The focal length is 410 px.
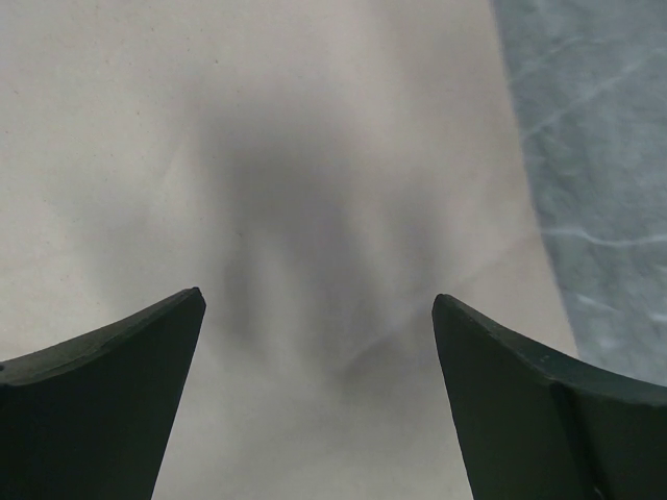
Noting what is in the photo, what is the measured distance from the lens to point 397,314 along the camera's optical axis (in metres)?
0.193

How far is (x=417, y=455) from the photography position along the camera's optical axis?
0.752 ft

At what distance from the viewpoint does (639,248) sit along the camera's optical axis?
0.190 meters

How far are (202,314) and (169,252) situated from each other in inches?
1.51

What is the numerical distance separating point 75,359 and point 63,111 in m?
0.112

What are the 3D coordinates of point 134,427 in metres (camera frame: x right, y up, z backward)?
(-0.049, -0.044, -0.101)

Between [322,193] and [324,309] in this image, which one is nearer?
[322,193]

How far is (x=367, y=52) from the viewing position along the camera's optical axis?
15.0 centimetres

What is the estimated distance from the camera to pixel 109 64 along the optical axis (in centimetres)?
14.6

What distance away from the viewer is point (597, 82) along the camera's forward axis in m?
0.160

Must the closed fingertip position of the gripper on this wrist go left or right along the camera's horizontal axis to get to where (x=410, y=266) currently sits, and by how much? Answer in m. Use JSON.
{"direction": "right", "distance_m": 0.041}

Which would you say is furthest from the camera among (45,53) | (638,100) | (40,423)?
(638,100)

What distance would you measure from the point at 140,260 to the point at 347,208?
3.61 inches

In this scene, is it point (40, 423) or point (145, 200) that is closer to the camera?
point (40, 423)

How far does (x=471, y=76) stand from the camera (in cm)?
15.6

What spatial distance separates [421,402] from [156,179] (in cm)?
16.8

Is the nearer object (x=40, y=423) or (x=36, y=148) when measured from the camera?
(x=40, y=423)

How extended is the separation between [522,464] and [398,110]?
12.6 centimetres

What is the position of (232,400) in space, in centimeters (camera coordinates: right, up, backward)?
(-5.0, -7.5, -20.6)

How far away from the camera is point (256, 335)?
192mm

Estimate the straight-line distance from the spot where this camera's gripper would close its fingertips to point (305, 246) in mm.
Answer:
35

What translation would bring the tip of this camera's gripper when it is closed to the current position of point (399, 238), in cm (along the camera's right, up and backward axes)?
(3.6, 2.4, -2.9)

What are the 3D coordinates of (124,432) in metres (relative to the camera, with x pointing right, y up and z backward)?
(-0.049, -0.043, -0.096)

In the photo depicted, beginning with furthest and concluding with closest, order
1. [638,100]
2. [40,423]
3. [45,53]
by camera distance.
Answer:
[638,100], [45,53], [40,423]

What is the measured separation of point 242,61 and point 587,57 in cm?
13.2

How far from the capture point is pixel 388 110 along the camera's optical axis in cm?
15.9

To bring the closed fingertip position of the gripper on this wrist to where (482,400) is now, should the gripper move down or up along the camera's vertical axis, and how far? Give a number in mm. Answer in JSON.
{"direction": "down", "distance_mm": 19}
